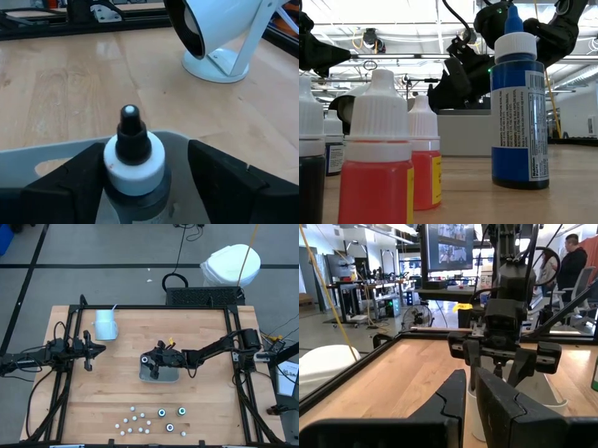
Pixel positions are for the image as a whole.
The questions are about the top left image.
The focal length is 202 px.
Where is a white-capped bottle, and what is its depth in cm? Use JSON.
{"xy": [132, 155], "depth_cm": 8.2}
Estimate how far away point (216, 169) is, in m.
0.08
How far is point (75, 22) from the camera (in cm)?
40.7
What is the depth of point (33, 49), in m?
0.37
